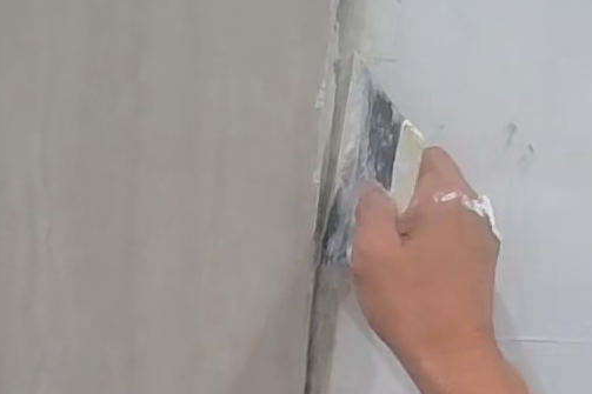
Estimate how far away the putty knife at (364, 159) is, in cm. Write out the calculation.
Edges: (360, 58), (324, 264)
Real size across the line of sight ≈ 12.7 cm
Apparent size = √((360 - 324)² + (264 - 58)²) = 209 px
Focal length ≈ 690 px
Depth = focal length · real size / apparent size = 690 · 12.7 / 209 = 41.9 cm
